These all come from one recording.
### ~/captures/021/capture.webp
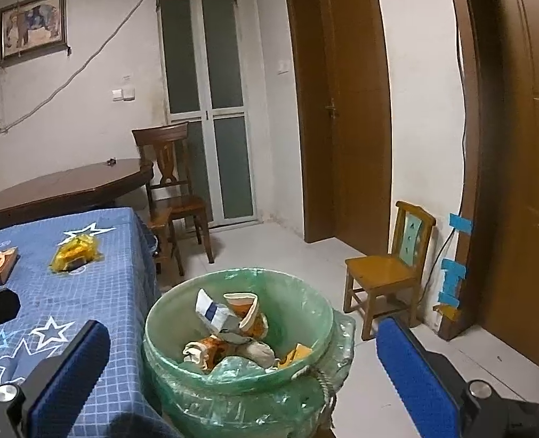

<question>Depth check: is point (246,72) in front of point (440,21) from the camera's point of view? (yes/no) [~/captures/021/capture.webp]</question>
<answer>No.</answer>
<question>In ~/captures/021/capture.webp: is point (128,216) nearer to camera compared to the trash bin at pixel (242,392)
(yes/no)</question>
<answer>No.</answer>
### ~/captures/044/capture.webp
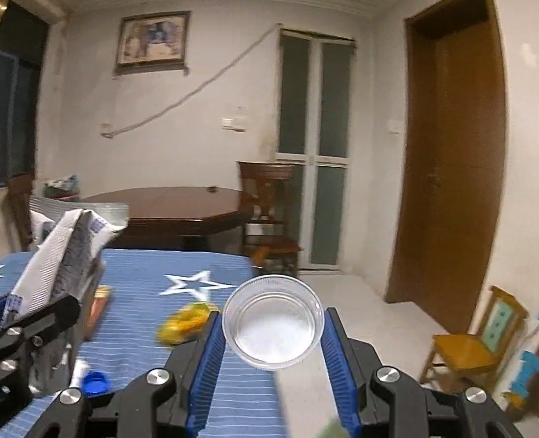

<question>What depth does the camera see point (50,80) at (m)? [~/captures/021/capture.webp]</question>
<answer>Approximately 1.86 metres.</answer>
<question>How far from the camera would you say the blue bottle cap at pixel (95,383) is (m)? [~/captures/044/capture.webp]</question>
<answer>Approximately 0.28 metres.</answer>
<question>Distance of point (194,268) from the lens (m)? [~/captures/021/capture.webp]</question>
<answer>Approximately 2.04 metres.</answer>
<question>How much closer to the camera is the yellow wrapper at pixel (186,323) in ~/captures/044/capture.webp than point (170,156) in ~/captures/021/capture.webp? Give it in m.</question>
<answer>1.86 metres.</answer>
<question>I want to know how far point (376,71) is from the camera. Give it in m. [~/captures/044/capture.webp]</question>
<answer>Approximately 2.19 metres.</answer>
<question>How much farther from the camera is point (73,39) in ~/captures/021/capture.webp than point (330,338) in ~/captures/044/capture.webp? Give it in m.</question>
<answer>1.74 metres.</answer>
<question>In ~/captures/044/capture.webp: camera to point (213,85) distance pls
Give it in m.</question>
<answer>Approximately 2.13 metres.</answer>
